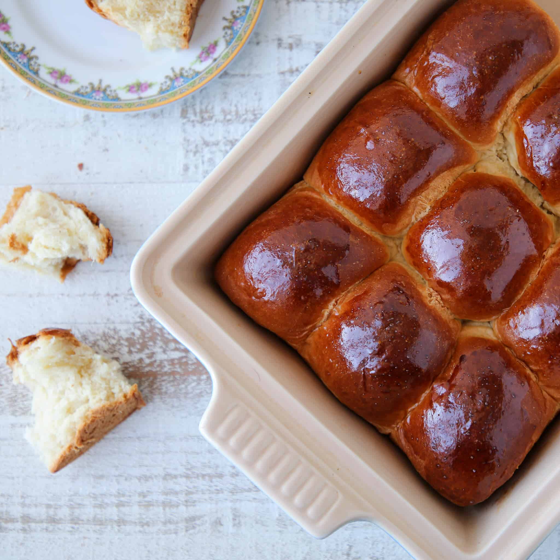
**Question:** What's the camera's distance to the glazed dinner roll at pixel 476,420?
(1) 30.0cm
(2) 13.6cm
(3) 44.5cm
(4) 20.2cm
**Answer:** (3)

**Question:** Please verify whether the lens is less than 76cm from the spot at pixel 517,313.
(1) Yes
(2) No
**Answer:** (1)

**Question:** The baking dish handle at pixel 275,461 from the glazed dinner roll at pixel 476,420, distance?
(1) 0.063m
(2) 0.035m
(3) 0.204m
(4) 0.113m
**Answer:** (4)

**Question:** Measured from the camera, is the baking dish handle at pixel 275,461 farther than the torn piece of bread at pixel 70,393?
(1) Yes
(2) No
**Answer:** (2)

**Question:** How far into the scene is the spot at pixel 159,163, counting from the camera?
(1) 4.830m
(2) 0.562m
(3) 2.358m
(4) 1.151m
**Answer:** (2)

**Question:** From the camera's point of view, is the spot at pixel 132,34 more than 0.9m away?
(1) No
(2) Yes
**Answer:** (1)

